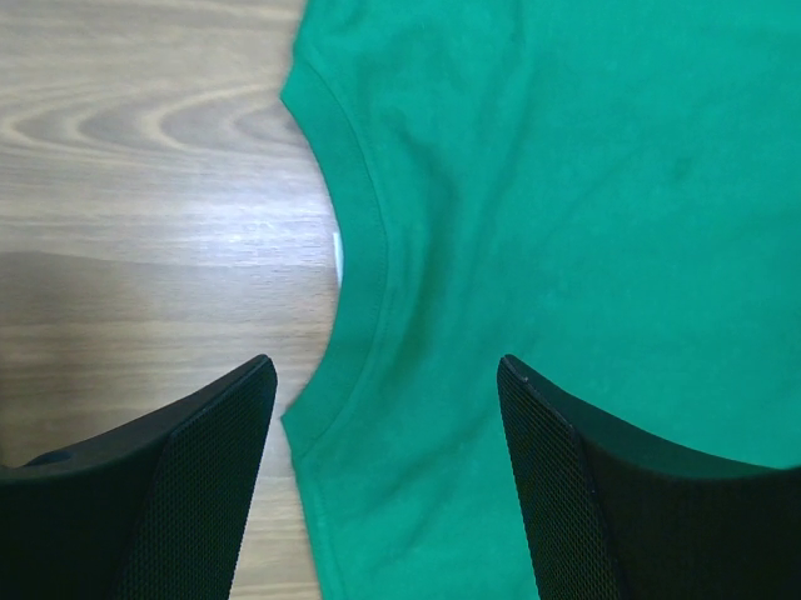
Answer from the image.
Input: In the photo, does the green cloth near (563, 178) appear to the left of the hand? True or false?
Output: False.
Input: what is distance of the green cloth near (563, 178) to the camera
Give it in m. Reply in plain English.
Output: 0.238 metres.
